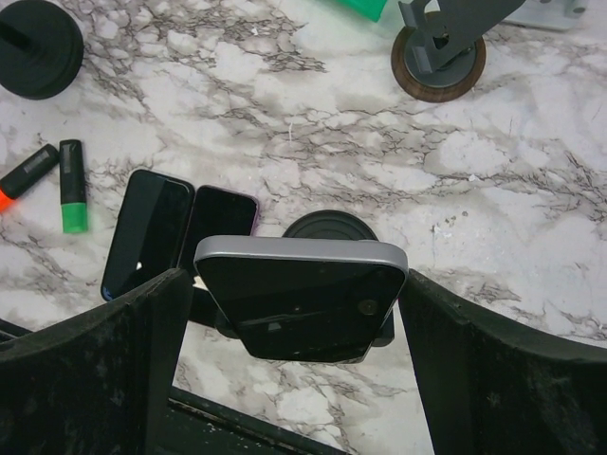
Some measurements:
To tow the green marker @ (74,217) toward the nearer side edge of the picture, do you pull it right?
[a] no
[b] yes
[a] no
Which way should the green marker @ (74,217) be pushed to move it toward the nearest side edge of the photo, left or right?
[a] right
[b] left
[b] left
